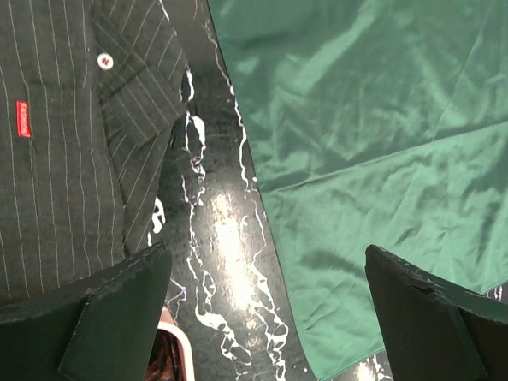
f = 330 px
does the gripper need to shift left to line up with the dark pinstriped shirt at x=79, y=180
Yep
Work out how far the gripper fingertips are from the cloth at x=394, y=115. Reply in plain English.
The gap is 31.7 cm.
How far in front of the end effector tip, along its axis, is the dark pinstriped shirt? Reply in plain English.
Close to 10.2 cm.
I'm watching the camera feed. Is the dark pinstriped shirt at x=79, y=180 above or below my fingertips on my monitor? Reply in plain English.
In the shot, the dark pinstriped shirt at x=79, y=180 is above the fingertips.
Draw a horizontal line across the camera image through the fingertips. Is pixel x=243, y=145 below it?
Nope.
